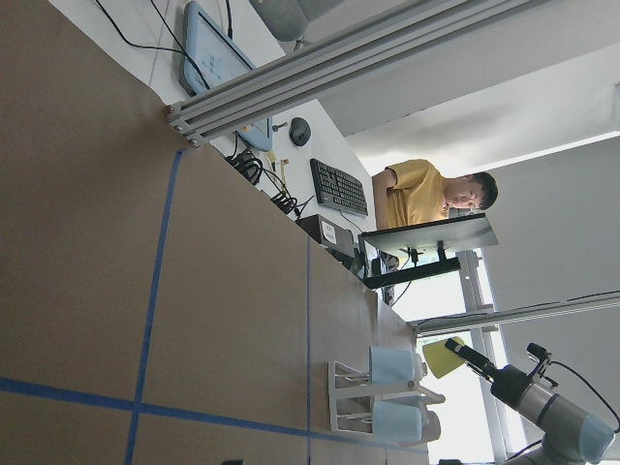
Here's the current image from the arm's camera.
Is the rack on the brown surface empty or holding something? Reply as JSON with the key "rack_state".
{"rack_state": "holding something"}
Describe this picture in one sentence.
A tilted view over a brown work surface marked with blue lines shows a rack holding cups, a robot arm at the lower right, and a person sitting behind a monitor near a keyboard and mouse.
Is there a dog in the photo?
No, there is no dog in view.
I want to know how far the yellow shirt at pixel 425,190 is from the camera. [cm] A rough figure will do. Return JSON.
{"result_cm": 236}
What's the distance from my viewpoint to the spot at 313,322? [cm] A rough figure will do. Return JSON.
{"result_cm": 90}
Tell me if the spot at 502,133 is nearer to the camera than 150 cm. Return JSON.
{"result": false}
